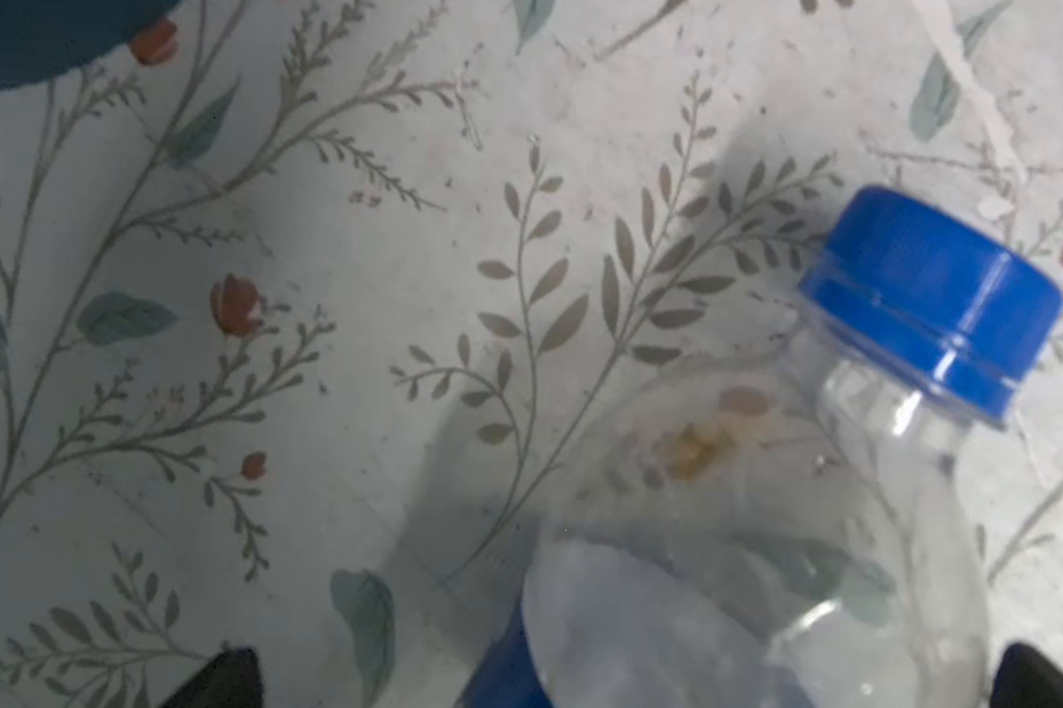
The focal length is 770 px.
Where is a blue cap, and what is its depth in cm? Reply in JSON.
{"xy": [930, 291], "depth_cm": 9.4}
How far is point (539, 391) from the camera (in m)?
0.145
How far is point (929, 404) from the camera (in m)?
0.096
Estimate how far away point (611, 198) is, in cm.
14.0
